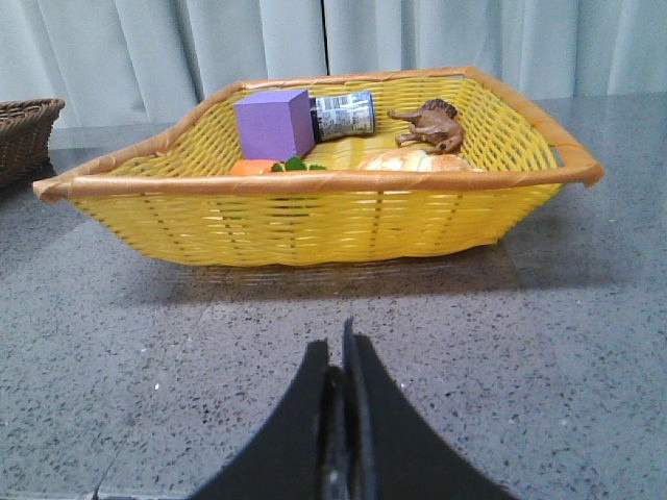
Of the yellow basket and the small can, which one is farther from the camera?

My answer is the small can.

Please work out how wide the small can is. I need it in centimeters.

Best guess: 4.5 centimeters.

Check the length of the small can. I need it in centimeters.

Somewhere around 6.8 centimeters.

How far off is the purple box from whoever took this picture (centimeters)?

Roughly 49.9 centimeters from the viewpoint.

